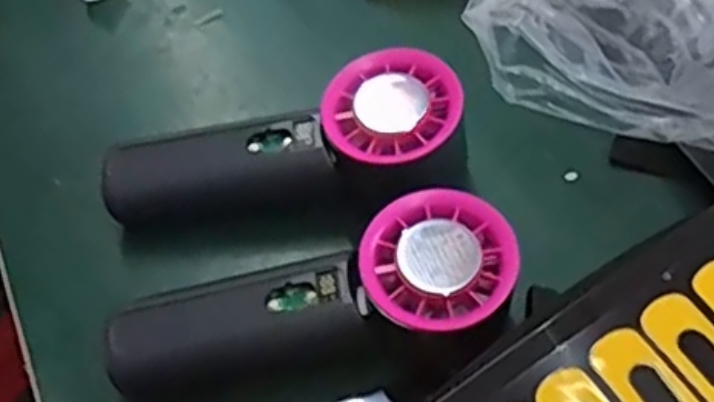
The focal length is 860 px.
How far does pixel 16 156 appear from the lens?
41.2 cm

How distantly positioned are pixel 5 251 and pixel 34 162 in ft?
0.165

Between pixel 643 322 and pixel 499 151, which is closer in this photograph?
pixel 643 322

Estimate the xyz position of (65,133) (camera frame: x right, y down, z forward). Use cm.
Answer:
(-14.0, -3.3, 41.7)

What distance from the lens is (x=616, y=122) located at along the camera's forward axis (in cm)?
33.5

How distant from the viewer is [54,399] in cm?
34.6

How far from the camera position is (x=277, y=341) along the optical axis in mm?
328

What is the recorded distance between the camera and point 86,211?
0.396 m

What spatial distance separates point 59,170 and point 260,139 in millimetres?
107

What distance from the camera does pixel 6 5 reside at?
0.463 m

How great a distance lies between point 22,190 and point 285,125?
0.132 m

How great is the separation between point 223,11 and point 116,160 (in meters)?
0.122

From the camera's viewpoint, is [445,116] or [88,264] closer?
[445,116]

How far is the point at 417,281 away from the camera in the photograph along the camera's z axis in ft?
1.017

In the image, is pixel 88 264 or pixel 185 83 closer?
pixel 88 264

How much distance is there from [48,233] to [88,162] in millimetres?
41

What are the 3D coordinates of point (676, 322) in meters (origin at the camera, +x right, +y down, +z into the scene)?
(0.095, 0.036, 0.256)

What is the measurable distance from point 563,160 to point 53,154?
23.9 cm

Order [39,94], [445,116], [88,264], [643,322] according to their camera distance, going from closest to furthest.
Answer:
[643,322], [445,116], [88,264], [39,94]

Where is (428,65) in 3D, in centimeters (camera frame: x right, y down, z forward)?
(3.0, -5.6, 35.9)

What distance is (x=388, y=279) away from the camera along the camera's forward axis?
1.045 ft

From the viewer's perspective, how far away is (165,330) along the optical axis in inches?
12.95

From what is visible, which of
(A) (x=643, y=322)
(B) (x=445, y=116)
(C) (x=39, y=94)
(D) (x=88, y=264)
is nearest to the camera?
(A) (x=643, y=322)
